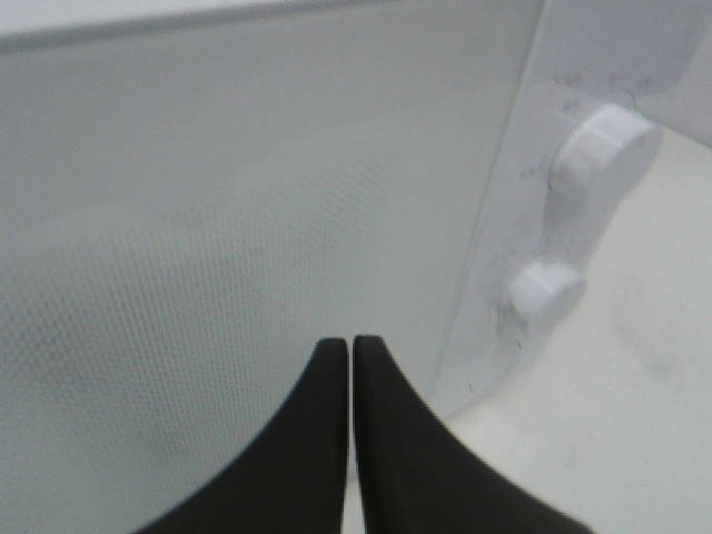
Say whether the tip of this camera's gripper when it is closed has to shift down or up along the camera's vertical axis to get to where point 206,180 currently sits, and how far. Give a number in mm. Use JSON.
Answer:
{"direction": "up", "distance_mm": 45}

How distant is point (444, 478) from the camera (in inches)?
2.70

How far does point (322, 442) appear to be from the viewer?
0.08 meters

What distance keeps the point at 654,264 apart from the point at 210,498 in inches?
17.51

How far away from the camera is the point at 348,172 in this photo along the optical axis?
5.49 inches

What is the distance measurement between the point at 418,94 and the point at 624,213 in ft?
1.34

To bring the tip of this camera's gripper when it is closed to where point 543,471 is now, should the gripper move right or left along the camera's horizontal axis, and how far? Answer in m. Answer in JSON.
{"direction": "right", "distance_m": 0.105}

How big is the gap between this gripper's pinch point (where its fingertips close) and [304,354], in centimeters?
6.2

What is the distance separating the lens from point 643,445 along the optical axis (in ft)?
1.04

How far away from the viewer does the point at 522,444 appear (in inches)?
12.53

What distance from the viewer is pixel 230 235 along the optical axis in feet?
0.43

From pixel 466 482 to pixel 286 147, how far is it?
81 mm

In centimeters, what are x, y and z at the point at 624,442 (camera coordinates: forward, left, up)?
(31.8, -15.5, -11.5)

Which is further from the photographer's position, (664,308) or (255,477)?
(664,308)

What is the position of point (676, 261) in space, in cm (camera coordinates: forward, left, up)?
(43.6, -25.4, -1.5)

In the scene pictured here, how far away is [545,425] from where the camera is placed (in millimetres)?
328

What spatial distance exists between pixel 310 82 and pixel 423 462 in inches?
3.09

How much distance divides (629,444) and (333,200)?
271mm

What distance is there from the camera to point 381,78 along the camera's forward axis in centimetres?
12.6

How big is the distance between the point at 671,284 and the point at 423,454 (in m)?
0.41

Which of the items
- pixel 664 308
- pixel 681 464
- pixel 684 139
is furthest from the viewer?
pixel 684 139

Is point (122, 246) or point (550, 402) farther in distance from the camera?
point (550, 402)

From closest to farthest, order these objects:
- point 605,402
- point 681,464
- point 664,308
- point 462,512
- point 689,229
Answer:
1. point 462,512
2. point 681,464
3. point 605,402
4. point 664,308
5. point 689,229

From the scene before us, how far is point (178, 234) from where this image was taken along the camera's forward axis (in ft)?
0.40

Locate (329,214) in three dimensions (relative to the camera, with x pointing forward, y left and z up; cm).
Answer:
(14.5, 0.6, 0.8)

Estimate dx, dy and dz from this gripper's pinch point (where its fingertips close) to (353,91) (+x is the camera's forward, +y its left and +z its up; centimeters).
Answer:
(0.3, 0.0, 6.6)

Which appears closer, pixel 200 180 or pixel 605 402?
pixel 200 180
